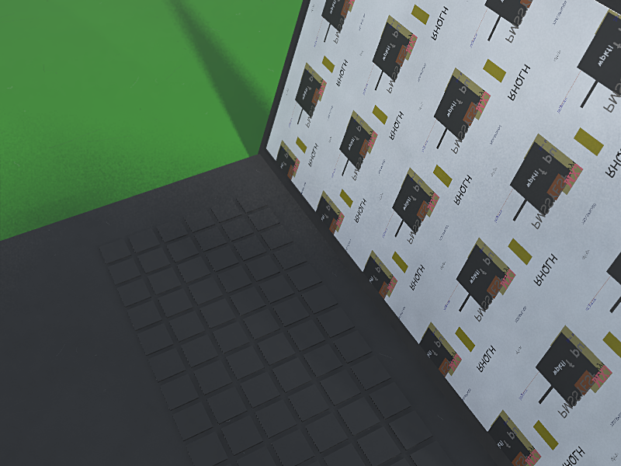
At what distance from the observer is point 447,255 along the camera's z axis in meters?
0.338

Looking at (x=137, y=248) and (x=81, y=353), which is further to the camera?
(x=137, y=248)

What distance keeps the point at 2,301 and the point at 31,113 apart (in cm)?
20.8

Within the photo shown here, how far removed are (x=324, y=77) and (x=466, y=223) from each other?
0.469ft

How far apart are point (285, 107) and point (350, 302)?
145 millimetres

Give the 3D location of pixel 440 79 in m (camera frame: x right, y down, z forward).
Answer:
(0.064, -0.076, 0.331)

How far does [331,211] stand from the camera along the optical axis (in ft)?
1.377

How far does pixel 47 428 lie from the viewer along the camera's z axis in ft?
1.110

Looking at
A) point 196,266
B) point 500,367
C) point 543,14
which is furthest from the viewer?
point 196,266

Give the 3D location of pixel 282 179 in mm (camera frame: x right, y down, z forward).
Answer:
(-19, -38, 465)

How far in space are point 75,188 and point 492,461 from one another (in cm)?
33.4

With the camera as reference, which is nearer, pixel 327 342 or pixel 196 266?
pixel 327 342

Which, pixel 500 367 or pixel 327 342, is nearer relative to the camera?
pixel 500 367

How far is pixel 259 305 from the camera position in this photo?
39.1 centimetres

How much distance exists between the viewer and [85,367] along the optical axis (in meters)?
0.363

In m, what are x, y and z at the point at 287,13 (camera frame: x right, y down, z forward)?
(-0.023, -0.216, 0.657)

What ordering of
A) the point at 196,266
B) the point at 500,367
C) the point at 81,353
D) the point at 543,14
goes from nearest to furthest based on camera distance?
the point at 543,14 < the point at 500,367 < the point at 81,353 < the point at 196,266

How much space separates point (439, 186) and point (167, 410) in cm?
18.1

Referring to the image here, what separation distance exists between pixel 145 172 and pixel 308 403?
23.1 cm

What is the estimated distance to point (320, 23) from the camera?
1.346 feet

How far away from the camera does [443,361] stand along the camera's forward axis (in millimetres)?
348

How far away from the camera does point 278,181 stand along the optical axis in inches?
18.42

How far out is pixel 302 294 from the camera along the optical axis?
0.396 meters
